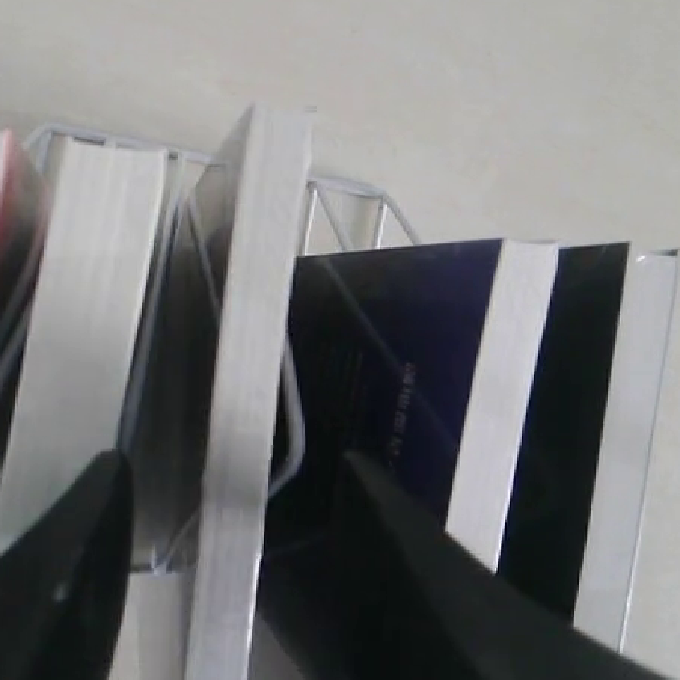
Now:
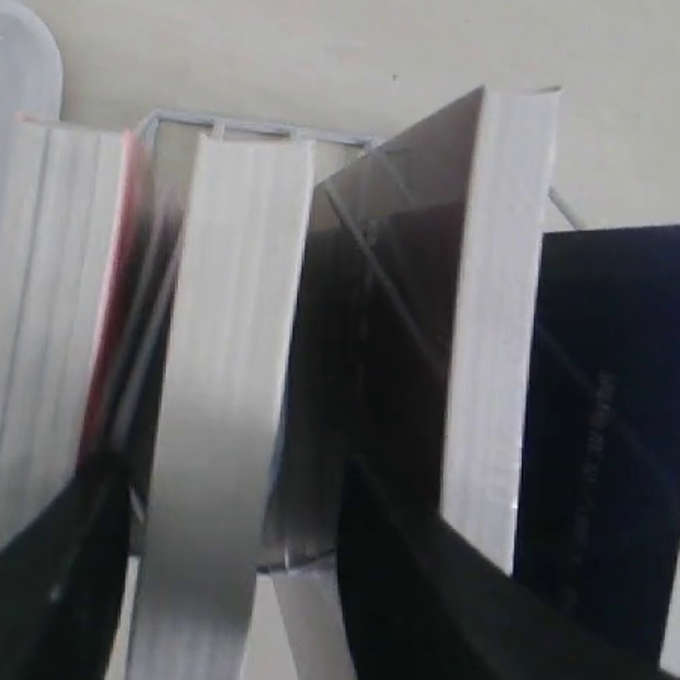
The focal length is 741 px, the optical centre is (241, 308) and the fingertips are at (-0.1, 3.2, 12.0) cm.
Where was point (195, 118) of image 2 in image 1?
[86, 134]
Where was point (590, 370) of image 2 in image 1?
[399, 361]
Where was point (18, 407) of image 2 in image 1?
out of view
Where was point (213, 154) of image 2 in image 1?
[78, 154]
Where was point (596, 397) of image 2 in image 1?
[402, 383]
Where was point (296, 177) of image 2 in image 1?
[150, 179]
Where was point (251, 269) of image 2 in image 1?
[107, 257]
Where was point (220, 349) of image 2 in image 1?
[76, 326]
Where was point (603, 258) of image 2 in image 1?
[406, 268]
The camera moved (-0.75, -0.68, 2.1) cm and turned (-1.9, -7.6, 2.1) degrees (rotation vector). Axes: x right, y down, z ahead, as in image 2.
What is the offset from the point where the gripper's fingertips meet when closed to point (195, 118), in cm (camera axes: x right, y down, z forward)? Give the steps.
Match in image 1: (86, 134)
Lens distortion: small, but there's too little parallax to triangulate reliably
Estimated depth ≈ 31.8 cm
Right of the camera = (x − centre x) × depth ÷ focal length = (195 − 241) × 31.8 ÷ 741 = -2.0 cm
Down from the camera = (y − centre y) × depth ÷ focal length = (118 − 308) × 31.8 ÷ 741 = -8.2 cm
From the fingertips = (right, down, depth) − fingertips = (-2.0, -8.2, 31.8) − (-0.1, 3.2, 12.0) = (-1.9, -11.4, 19.8) cm
Between the fingers? no
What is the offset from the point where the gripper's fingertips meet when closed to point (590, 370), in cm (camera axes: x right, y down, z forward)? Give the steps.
Match in image 1: (399, 361)
Lens distortion: small
With the camera's turn undone = (399, 361) rotated by (1.9, 7.6, -2.1) degrees = (506, 330)
Shift in x = 506 − 590 = -84 px
Pixels from centre = 506 − 241 = 265 px
Depth = (focal length × move right − pixels from centre × move ahead) ÷ shift = (741 × (-0.75) − 265 × 2.1) ÷ (-84) = (-555.75 − 556.5) ÷ (-84) = -1112.25 ÷ (-84) = 13.2 cm
Right of the camera = (x − centre x) × depth ÷ focal length = (590 − 241) × 13.2 ÷ 741 = 6.2 cm
Down from the camera = (y − centre y) × depth ÷ focal length = (370 − 308) × 13.2 ÷ 741 = 1.1 cm
From the fingertips = (right, down, depth) − fingertips = (6.2, 1.1, 13.2) − (-0.1, 3.2, 12.0) = (6.3, -2.1, 1.2) cm
Between the fingers? no
